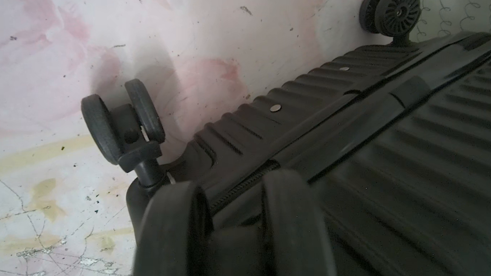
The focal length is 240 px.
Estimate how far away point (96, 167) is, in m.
0.212
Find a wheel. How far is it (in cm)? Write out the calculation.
Position in the image: (140, 99)
Edges: (132, 79), (159, 142)
Apparent span = √((159 - 132)² + (142 - 79)²) = 69 px
Physical span ≈ 5.4 cm
Depth = focal length × physical span / apparent span = 240 × 5.4 / 69 = 18.8 cm
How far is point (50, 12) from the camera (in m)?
0.167
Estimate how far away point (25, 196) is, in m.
0.192
